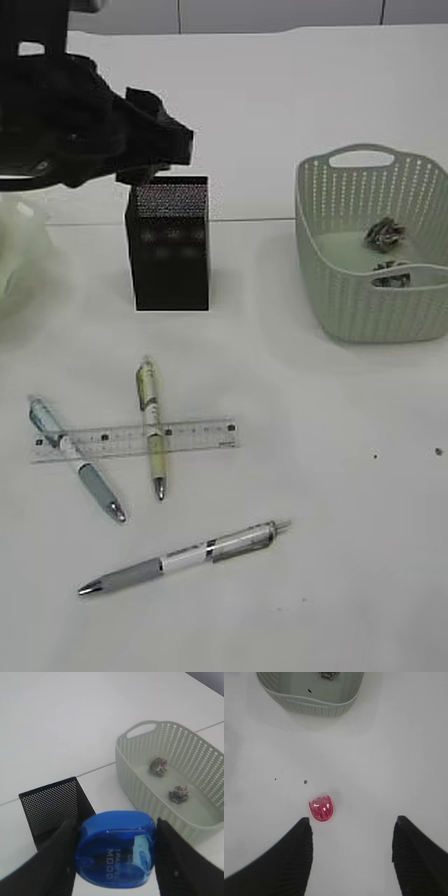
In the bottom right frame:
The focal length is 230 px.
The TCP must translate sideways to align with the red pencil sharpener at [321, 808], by 2 inches to the left.
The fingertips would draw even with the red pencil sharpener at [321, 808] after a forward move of 9 inches.
